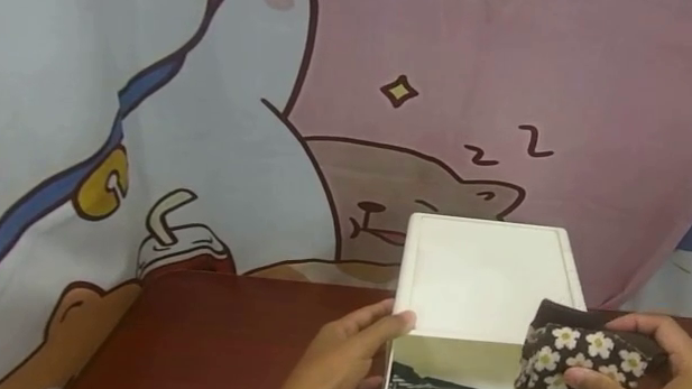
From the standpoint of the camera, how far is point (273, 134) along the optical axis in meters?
0.680

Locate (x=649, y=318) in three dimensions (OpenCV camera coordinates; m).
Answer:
(0.216, 0.096, 0.337)

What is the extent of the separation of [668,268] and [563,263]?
295 millimetres

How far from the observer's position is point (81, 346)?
66.8cm

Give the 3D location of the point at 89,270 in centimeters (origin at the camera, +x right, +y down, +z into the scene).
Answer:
(-27.1, 9.4, 63.4)

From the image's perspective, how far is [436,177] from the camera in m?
0.662

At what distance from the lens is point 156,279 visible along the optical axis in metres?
0.857

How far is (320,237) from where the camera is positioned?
765 mm

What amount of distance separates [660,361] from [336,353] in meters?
0.243

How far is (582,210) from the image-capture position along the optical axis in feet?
2.124

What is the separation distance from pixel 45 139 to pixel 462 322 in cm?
40.3

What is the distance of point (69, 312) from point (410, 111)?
0.437m

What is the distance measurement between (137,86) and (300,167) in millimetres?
193

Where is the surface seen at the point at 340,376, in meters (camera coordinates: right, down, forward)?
(-0.006, 0.157, 0.404)

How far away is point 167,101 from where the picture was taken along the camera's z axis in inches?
26.95

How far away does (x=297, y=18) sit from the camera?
1.901 feet

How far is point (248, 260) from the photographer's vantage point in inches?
32.69
